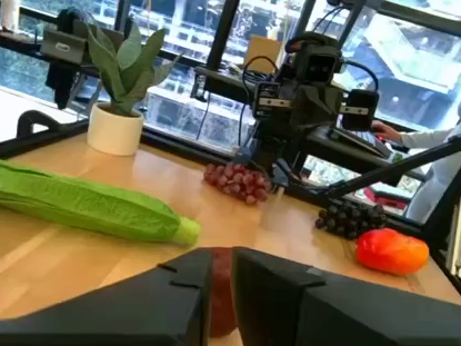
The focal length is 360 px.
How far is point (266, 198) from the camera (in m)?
0.639
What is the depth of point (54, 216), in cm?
40.8
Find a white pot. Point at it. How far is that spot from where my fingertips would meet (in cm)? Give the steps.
Where the fingertips would meet: pixel (221, 267), depth: about 11.0 cm
White pot: pixel (114, 129), depth: about 64.1 cm
Ahead = object depth - fingertip depth = 64.1 - 11.0 = 53.1 cm
Right of the fingertips: about -14.1 cm
Down from the fingertips: about -15.2 cm
Total distance = sqrt(ahead^2 + right^2 + down^2) = sqrt(53.1^2 + (-14.1)^2 + (-15.2)^2) = 57.0 cm
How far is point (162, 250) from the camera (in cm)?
42.3
